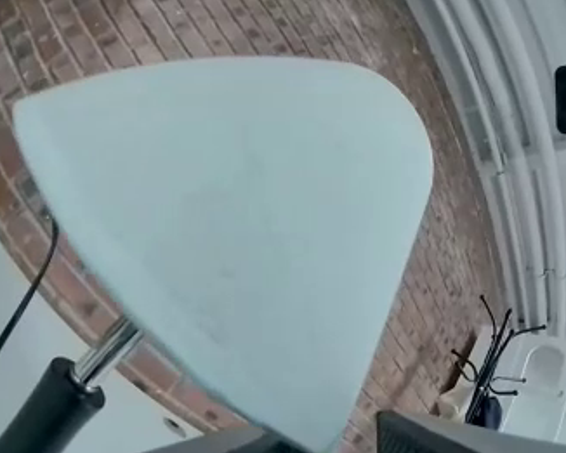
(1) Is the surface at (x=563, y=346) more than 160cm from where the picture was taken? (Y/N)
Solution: N
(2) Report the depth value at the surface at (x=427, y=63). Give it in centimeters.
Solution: Roughly 114.0cm from the viewpoint.
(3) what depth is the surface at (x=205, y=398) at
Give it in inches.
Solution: Close to 21.1in.
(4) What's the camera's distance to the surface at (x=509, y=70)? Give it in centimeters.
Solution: That's 113.8cm.
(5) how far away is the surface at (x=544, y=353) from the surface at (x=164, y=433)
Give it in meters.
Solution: Just about 1.535m.
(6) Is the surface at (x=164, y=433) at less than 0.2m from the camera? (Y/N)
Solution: N
